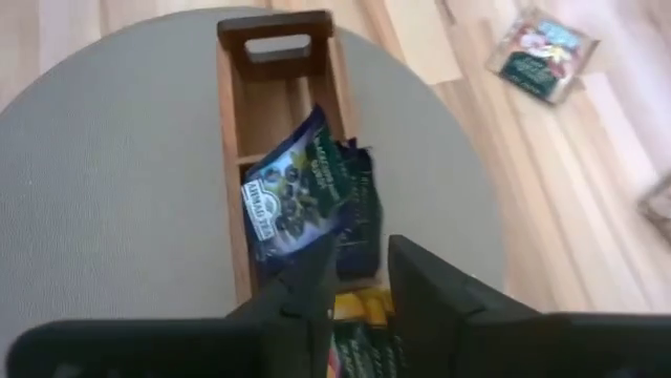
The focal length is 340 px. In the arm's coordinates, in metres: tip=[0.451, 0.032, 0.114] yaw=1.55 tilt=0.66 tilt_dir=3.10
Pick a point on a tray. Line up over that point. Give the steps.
Tray: pixel (236, 125)
Going straight down, the gripper lands at: (353, 264)
Gap right in the picture: about -0.067 m
Gap up in the picture: about 0.081 m
Picture right, in the arm's axes = (cos(yaw), sin(yaw)) = (cos(1.55), sin(1.55)) = (0.021, 1.000)
Picture up, in the arm's axes = (-sin(yaw), cos(yaw)) = (-1.000, 0.021)
Move = gap right * picture right + gap up * picture up = -0.067 * (0.021, 1.000) + 0.081 * (-1.000, 0.021) = (-0.082, -0.065) m
Goal = tip + move = (0.451, 0.032) + (-0.082, -0.065) = (0.369, -0.033) m
Distance to move = sqrt((-0.082)^2 + (-0.065)^2) = 0.105 m
Lined up before the move (within 0.02 m)? 0.105 >= 0.02, so no
